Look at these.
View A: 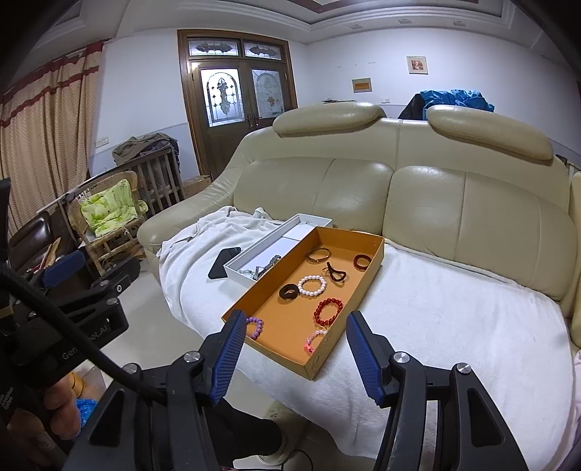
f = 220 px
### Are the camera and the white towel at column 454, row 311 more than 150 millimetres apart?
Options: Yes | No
Yes

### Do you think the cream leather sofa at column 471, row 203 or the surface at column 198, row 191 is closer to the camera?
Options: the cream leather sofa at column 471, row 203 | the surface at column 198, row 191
the cream leather sofa at column 471, row 203

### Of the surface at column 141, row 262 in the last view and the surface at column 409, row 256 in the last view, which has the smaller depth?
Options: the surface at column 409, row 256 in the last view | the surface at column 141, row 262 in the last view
the surface at column 409, row 256 in the last view

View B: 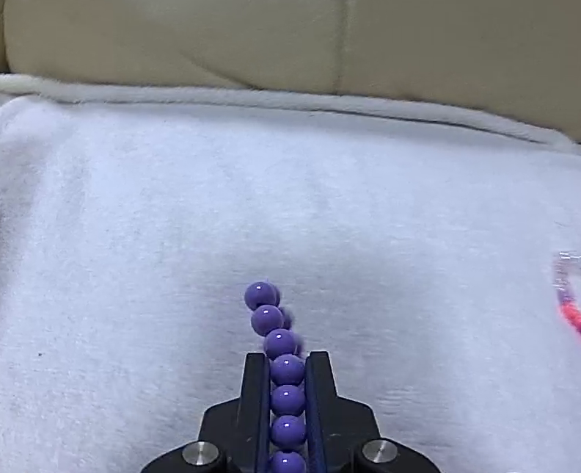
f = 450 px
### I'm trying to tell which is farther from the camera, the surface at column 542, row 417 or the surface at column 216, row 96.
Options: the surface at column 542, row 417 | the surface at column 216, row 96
the surface at column 216, row 96

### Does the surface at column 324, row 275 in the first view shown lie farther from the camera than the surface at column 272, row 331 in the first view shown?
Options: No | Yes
Yes

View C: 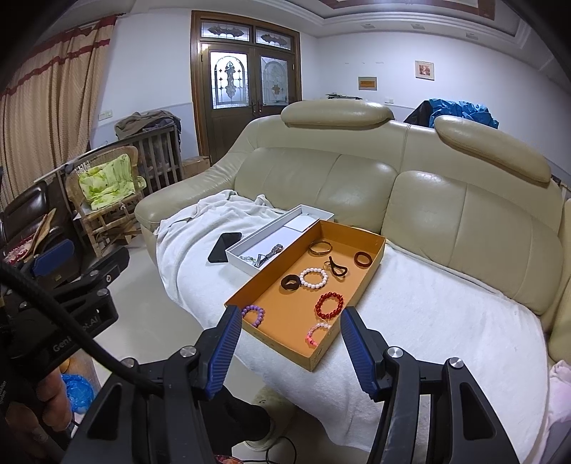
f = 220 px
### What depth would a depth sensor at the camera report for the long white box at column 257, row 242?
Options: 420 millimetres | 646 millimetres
646 millimetres

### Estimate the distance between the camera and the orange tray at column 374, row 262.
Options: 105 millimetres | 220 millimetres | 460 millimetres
460 millimetres

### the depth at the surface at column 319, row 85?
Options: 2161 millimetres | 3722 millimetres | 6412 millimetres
3722 millimetres

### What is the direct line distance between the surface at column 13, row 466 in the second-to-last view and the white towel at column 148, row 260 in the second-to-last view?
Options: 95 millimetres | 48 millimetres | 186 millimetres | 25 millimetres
95 millimetres

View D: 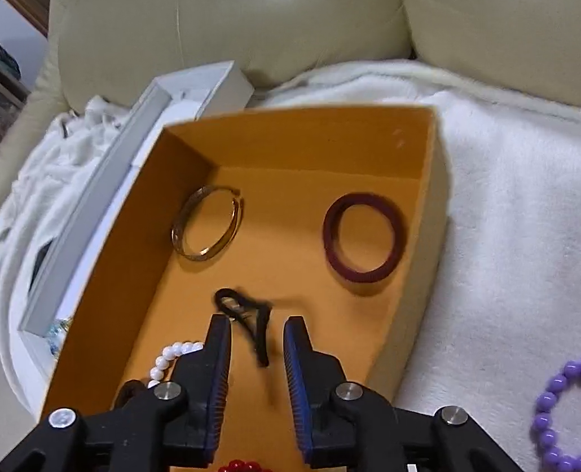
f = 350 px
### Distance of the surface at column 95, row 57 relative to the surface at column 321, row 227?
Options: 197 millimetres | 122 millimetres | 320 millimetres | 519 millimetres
519 millimetres

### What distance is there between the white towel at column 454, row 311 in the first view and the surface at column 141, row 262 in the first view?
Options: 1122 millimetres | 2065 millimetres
2065 millimetres

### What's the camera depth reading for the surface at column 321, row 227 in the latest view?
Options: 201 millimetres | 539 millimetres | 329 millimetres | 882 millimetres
201 millimetres

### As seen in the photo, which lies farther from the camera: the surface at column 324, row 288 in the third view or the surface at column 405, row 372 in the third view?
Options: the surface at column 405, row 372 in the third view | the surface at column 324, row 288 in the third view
the surface at column 324, row 288 in the third view

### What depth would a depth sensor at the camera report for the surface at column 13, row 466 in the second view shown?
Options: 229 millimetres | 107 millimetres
107 millimetres

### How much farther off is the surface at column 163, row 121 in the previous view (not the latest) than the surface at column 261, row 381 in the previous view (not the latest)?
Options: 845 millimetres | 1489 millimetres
845 millimetres

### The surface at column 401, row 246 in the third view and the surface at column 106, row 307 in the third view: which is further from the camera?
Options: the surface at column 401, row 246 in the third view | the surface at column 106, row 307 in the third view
the surface at column 401, row 246 in the third view

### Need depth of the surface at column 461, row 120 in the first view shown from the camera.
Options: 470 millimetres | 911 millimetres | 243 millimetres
470 millimetres

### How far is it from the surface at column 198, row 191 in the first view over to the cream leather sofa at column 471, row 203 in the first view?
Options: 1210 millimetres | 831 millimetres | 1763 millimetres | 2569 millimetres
2569 millimetres

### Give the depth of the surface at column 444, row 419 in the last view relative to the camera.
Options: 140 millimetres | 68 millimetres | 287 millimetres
68 millimetres

